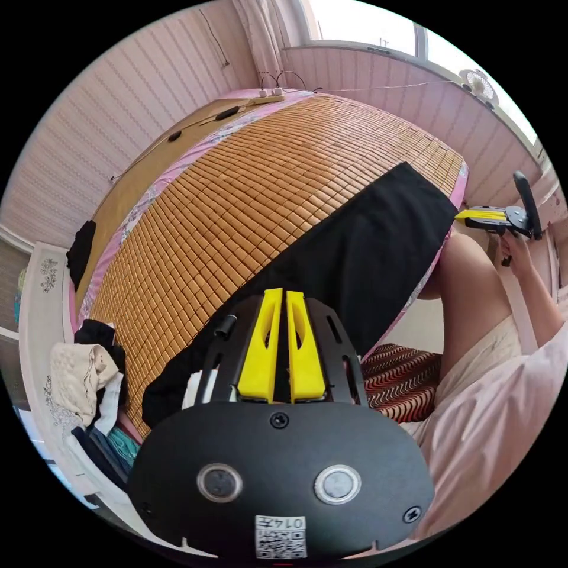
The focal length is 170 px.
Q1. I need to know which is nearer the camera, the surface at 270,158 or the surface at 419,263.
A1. The surface at 419,263

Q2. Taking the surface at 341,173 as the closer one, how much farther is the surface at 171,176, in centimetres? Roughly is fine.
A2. Approx. 17cm

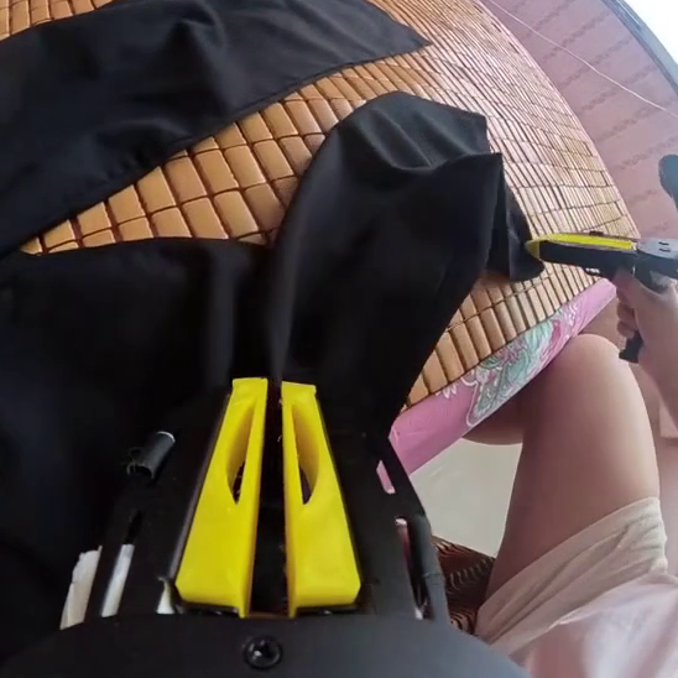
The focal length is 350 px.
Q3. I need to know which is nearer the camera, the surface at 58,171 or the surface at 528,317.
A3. The surface at 58,171

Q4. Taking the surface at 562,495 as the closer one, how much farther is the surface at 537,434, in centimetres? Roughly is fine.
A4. Approx. 10cm

